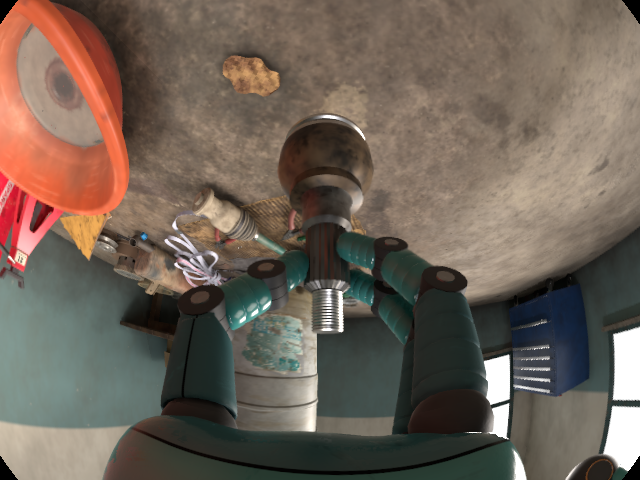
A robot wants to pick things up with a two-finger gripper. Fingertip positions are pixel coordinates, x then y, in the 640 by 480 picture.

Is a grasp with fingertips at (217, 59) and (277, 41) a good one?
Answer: No

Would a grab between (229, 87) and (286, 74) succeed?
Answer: Yes

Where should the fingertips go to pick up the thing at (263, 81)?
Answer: [[246, 98], [252, 44]]

